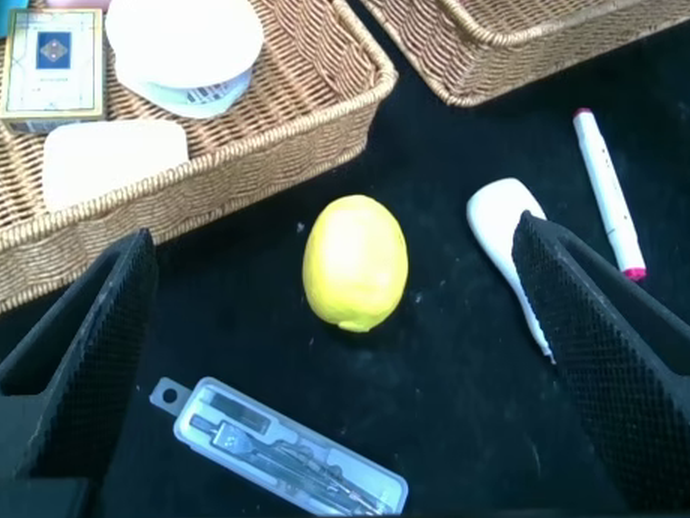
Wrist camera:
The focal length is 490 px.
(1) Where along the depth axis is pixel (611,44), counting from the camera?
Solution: ~47.3 cm
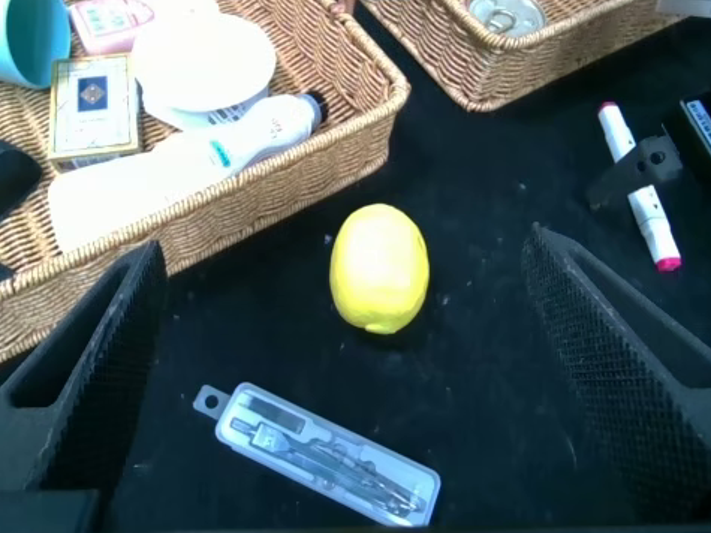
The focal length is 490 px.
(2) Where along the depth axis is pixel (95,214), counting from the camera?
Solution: ~29.2 cm
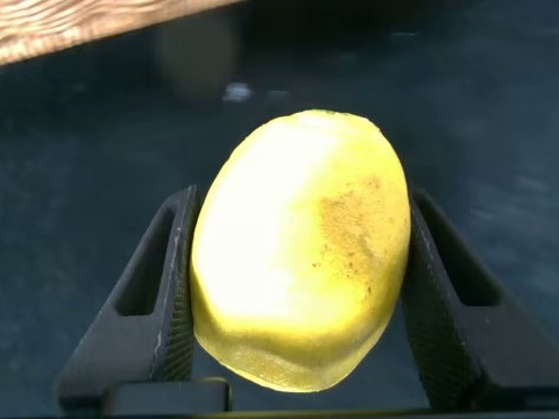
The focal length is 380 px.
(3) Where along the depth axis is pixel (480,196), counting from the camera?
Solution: ~15.9 cm
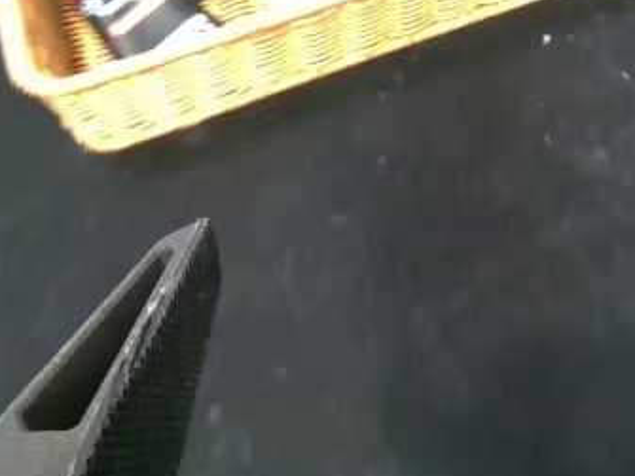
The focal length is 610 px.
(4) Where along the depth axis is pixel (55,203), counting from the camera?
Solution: ~40.9 cm
